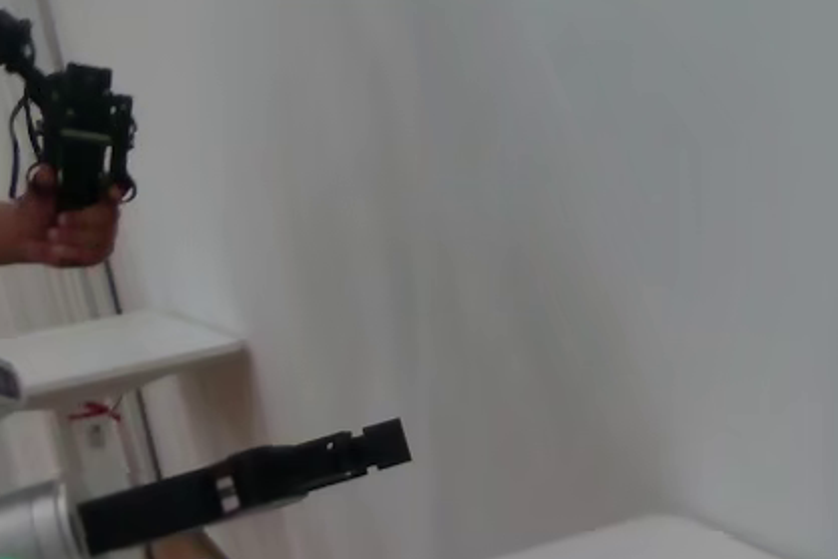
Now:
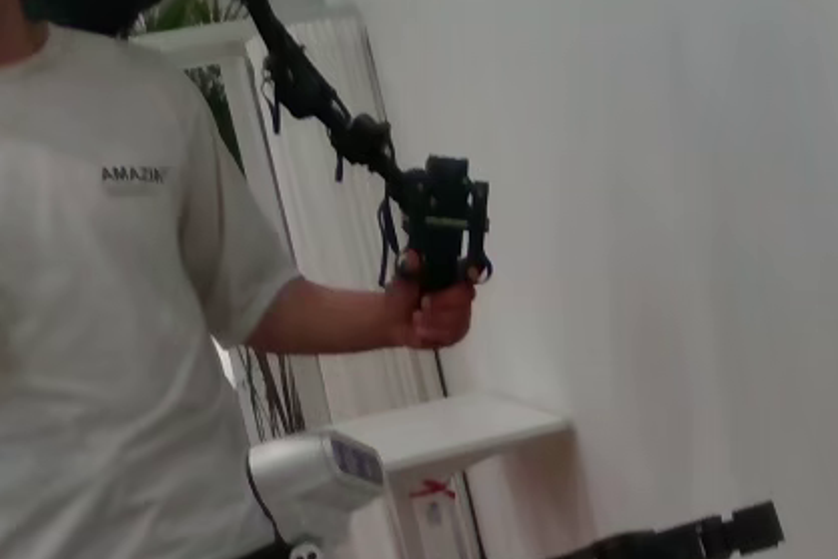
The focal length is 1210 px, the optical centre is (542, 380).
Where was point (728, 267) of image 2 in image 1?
[390, 195]
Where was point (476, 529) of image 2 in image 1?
[152, 453]
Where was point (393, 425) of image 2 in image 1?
[54, 343]
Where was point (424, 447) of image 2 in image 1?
[86, 368]
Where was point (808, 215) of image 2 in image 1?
[460, 149]
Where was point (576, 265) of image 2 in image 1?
[248, 184]
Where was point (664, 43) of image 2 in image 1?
out of view
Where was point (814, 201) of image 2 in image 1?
[465, 136]
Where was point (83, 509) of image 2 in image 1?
out of view
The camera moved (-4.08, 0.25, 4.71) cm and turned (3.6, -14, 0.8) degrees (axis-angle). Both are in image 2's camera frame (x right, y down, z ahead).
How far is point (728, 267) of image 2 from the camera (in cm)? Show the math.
Same point in image 1: (390, 195)
Lens distortion: small
With the camera's turn undone = (390, 195) rotated by (-3.6, 14, -0.8) degrees = (685, 273)
Disparity in x = 685 - 728 = -43 px
Pixels from centre = 685 - 542 = 143 px
Depth = (focal length * move right - pixels from centre * move ahead) / disparity = (1210 * (-4.08) - 143 * 4.71) / (-43) = (-4936.8 - 673.53) / (-43) = -5610.33 / (-43) = 130.5 cm
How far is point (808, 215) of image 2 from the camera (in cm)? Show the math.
Same point in image 1: (460, 149)
Lens distortion: small
With the camera's turn undone = (460, 149) rotated by (-3.6, 14, -0.8) degrees = (755, 224)
Disparity in x = 755 - 808 = -53 px
Pixels from centre = 755 - 542 = 213 px
Depth = (focal length * move right - pixels from centre * move ahead) / disparity = (1210 * (-4.08) - 213 * 4.71) / (-53) = (-4936.8 - 1003.23) / (-53) = -5940.03 / (-53) = 112.1 cm
